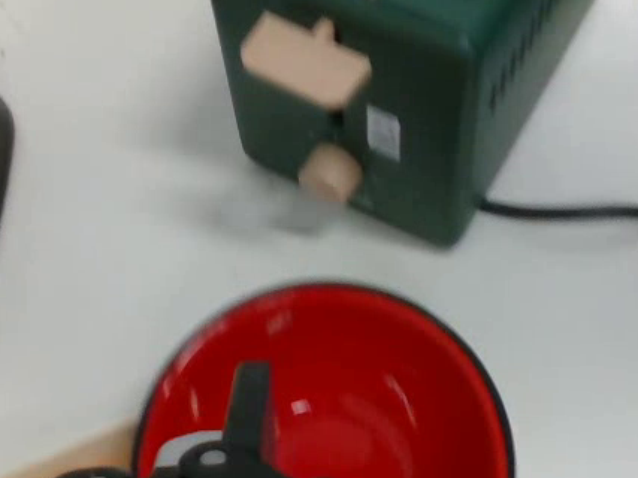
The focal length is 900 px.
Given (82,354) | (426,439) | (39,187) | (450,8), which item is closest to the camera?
(450,8)

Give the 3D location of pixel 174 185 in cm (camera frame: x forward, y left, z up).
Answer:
(52.8, 8.4, 3.1)

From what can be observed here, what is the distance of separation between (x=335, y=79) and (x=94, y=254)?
0.202 meters

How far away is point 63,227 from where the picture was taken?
1.700 feet

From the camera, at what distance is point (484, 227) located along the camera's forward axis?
1.622 ft

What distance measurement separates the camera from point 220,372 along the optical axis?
1.340 feet

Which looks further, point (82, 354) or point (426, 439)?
point (82, 354)

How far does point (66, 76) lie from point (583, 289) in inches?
13.42

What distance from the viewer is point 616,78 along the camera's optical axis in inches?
21.02

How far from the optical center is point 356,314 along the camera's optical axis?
409 mm

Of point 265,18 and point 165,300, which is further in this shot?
point 165,300

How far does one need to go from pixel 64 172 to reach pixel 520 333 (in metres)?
0.279

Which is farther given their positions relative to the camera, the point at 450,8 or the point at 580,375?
the point at 580,375

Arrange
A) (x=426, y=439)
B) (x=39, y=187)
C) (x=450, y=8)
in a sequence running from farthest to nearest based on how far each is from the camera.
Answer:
(x=39, y=187) > (x=426, y=439) > (x=450, y=8)

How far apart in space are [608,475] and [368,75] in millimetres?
218

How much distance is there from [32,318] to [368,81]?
231 millimetres

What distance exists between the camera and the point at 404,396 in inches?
16.52

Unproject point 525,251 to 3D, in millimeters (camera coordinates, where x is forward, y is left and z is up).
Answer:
(486, -111, -7)

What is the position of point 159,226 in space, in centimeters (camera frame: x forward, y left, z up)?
(51.4, 9.1, 0.7)

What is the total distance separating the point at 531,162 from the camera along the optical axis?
0.509 metres

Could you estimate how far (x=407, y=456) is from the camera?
41.7cm

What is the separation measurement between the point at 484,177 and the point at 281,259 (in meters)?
0.119

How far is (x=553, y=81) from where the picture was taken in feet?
1.756
